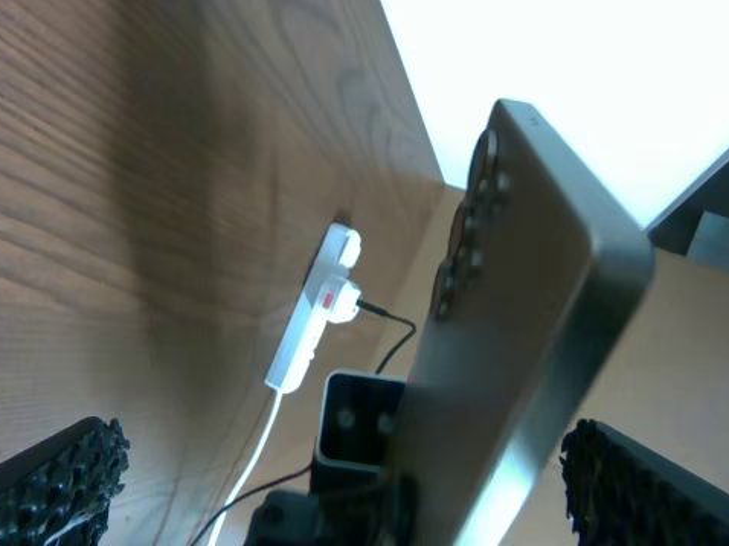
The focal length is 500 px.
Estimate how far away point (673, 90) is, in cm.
44.0
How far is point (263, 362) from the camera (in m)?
0.563
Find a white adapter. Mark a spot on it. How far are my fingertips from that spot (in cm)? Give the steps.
Where the fingertips would meet: at (342, 447), depth ~ 9.5 cm
White adapter: at (331, 293), depth ~ 55.6 cm
Forward = object depth - fingertip depth = 55.6 - 9.5 = 46.1 cm
Right of the fingertips ~ -1.7 cm
Down from the fingertips ~ -1.0 cm
Distance = sqrt(forward**2 + right**2 + down**2) = sqrt(46.1**2 + (-1.7)**2 + (-1.0)**2) = 46.1 cm
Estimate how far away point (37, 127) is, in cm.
23.6
